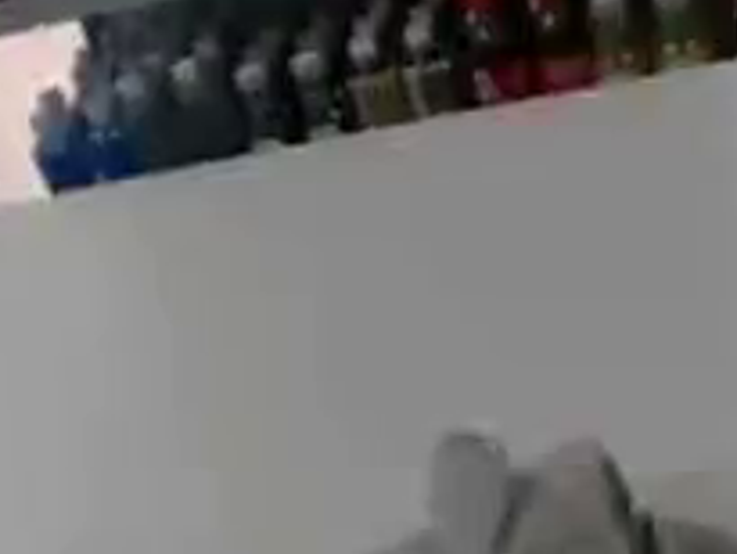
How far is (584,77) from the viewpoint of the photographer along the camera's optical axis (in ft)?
4.414

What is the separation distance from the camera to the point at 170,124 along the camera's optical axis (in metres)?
1.491

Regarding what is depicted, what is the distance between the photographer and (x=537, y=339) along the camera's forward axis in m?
0.414

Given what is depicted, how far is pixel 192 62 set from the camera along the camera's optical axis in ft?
4.857

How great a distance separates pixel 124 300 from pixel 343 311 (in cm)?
11.7

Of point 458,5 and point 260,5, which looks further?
point 260,5

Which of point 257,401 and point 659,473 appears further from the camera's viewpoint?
point 257,401

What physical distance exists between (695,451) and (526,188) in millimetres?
195

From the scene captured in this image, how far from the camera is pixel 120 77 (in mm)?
1561

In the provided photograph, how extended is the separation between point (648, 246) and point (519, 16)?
959 mm

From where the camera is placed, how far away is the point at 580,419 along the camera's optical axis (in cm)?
36.9

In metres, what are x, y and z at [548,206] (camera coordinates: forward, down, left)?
(0.492, -0.028, -0.075)

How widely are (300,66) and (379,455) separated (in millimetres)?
1106

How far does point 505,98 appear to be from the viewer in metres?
1.369

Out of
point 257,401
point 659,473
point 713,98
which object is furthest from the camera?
point 713,98

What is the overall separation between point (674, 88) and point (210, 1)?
116.9 cm

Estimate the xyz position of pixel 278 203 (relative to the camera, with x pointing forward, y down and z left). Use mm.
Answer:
(571, -34, 41)

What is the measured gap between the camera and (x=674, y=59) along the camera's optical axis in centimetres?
131.5

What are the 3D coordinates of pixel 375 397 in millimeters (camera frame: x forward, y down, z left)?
(413, 42, -3)

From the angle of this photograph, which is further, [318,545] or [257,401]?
[257,401]

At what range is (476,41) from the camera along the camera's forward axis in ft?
4.427

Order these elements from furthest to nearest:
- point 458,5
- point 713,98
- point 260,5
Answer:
point 260,5 → point 458,5 → point 713,98

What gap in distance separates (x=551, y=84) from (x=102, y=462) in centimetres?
100.7
